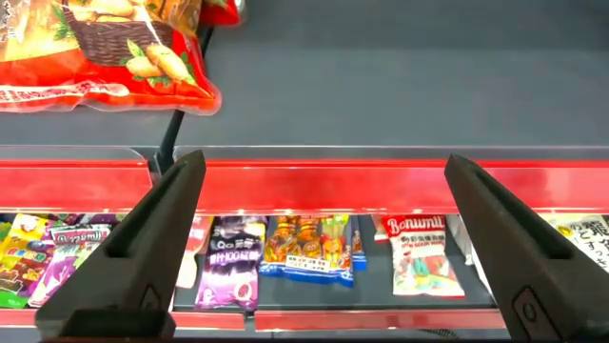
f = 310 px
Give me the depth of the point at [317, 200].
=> Close to 18.7 cm.
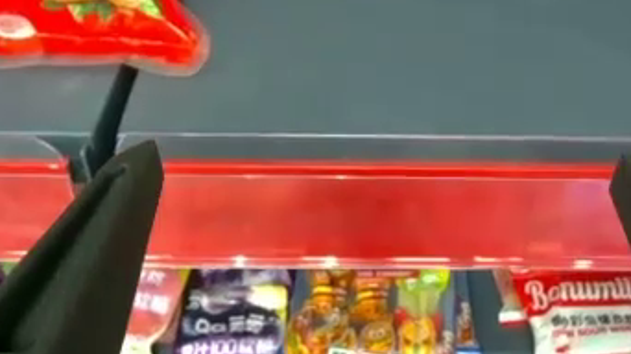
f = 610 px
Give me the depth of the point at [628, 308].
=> Close to 48.3 cm.
